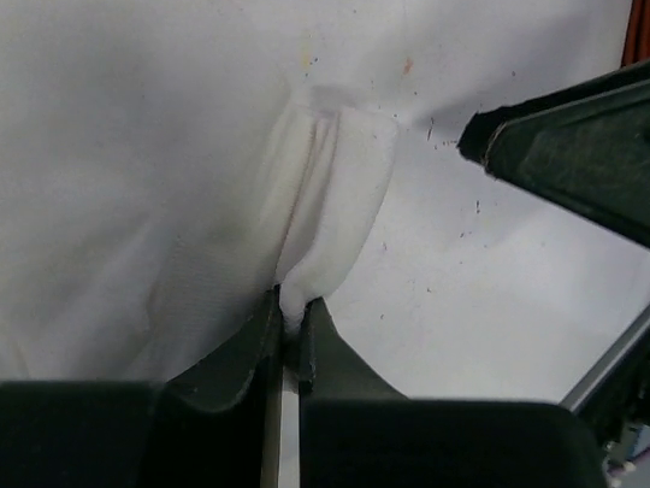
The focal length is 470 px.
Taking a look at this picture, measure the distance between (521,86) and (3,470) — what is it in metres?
0.24

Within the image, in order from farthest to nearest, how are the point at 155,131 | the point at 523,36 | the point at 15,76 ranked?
the point at 523,36, the point at 155,131, the point at 15,76

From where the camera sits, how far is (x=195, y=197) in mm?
132

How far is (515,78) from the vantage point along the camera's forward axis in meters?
0.22

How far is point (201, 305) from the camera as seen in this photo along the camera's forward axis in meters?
0.14

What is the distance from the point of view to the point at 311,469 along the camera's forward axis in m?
0.03

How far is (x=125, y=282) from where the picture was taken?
124mm

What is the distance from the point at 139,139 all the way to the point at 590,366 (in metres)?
0.37

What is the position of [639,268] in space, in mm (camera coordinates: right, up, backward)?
(258, -20, -388)

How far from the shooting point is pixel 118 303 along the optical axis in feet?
0.41

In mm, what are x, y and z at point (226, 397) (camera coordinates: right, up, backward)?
(-14, -22, -69)

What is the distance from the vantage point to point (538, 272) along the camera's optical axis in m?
0.28

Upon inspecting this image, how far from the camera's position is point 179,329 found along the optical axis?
0.14 metres

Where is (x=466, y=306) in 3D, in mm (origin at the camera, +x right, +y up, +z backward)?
(70, -31, -233)

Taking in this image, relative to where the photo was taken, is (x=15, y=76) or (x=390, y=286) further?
(x=390, y=286)

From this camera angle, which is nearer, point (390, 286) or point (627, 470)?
point (390, 286)

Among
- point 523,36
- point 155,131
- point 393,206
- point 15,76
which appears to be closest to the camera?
point 15,76

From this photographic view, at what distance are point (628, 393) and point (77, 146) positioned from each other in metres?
0.45

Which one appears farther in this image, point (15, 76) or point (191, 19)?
point (191, 19)

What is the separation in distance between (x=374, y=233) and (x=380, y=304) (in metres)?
0.03

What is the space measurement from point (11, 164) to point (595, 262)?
1.118ft

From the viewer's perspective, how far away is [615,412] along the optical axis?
388 millimetres
